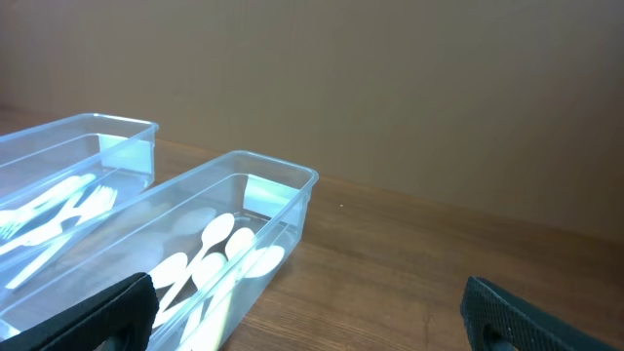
Estimate the distance from the camera to the spot at pixel column 520, row 332. [cm] Just the number. Answer: 7.0
Work out whether the spot at pixel column 558, row 264 or the spot at pixel column 257, row 315 is the more distant one. Answer: spot at pixel column 558, row 264
How far into the scene is the spot at pixel column 301, row 73, counting from the camera (cm)? Just the number. Answer: 57.6
Determine whether the spot at pixel column 604, row 19 is positioned at a distance of less than 100 cm from the camera. Answer: Yes
